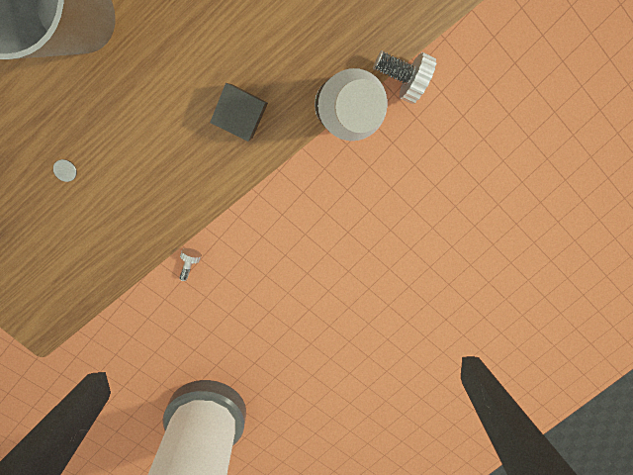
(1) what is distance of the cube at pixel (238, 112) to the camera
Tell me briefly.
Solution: Roughly 310 millimetres from the viewpoint.
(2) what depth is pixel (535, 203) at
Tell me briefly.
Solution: 381 millimetres from the camera.
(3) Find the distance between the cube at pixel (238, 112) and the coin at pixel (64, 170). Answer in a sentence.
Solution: It's about 175 millimetres.
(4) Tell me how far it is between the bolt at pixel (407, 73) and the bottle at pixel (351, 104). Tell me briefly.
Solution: 113 millimetres
